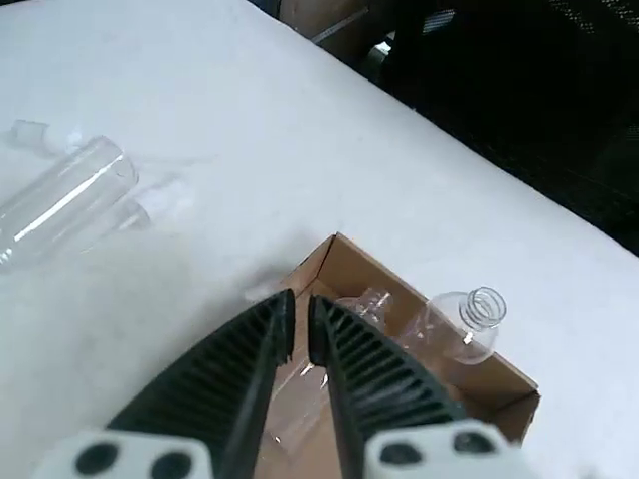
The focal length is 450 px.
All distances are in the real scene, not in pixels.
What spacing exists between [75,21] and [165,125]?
0.502ft

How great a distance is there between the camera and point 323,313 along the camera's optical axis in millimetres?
125

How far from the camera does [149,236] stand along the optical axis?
1.051 ft

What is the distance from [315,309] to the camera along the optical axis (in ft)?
0.424

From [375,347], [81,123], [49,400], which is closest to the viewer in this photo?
[375,347]

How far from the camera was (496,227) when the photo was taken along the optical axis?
1.320 feet

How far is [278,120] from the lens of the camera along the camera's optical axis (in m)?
0.416

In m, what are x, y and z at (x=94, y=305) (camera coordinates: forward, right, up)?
(0.286, -0.140, -0.041)

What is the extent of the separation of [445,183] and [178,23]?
1.016 feet

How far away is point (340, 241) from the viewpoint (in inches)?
11.40

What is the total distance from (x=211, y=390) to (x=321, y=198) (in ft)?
0.956

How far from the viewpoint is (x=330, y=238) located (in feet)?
0.948

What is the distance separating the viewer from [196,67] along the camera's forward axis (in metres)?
0.430

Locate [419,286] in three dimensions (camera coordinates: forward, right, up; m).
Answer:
(0.349, 0.077, -0.036)

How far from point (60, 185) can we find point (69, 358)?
128mm

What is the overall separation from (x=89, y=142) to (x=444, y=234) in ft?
0.962

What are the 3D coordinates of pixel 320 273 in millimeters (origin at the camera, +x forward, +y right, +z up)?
(324, 1, -24)

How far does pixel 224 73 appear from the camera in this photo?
17.13 inches

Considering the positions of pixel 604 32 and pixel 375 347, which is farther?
pixel 604 32

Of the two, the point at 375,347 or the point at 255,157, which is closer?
the point at 375,347

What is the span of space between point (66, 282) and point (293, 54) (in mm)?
316

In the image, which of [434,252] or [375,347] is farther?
[434,252]

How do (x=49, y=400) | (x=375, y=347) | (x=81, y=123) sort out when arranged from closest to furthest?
1. (x=375, y=347)
2. (x=49, y=400)
3. (x=81, y=123)
